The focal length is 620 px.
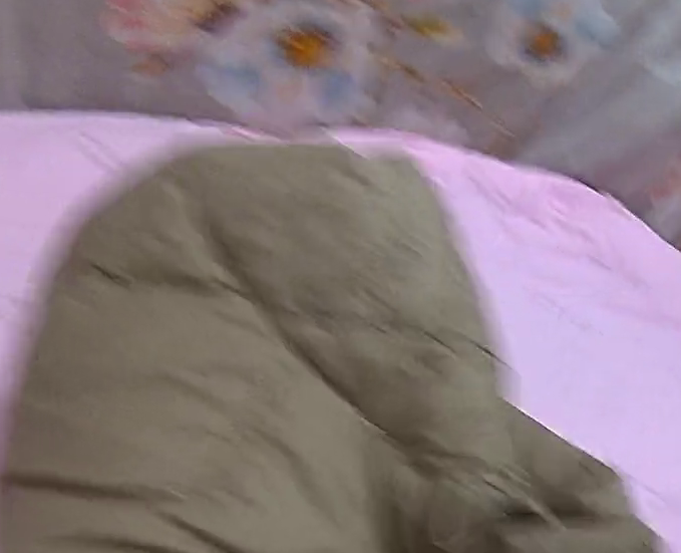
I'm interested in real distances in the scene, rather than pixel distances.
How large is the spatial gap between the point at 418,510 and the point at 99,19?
27.87 inches

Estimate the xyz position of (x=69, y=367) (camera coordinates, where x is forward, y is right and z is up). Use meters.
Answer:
(0.206, -0.098, -0.029)

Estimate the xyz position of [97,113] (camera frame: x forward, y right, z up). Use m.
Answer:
(0.741, -0.313, 0.219)

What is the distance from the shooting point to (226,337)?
0.212 m

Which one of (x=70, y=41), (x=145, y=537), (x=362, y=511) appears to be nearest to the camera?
(x=145, y=537)

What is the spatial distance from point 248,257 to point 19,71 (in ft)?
2.155

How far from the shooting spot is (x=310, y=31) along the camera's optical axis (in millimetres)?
742

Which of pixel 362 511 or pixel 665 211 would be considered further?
pixel 665 211

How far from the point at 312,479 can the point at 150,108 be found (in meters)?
0.699

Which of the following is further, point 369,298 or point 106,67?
point 106,67

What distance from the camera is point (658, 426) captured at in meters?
0.517

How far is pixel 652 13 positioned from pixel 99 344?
2.747 feet

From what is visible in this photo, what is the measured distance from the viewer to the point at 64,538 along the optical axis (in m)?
0.162

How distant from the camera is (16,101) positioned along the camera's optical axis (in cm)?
71.5

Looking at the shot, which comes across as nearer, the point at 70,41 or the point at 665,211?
the point at 70,41

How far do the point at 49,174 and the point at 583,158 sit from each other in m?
0.724

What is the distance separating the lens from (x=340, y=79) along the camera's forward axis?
79.7 centimetres

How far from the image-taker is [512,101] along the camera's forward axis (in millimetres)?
834

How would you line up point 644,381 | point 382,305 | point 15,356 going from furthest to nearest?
point 644,381
point 15,356
point 382,305

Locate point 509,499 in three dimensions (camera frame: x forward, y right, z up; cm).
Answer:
(18.6, 5.5, -7.2)

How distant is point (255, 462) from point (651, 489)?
39.0cm

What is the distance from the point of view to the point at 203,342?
0.688ft

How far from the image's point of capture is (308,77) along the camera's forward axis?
78.8 cm
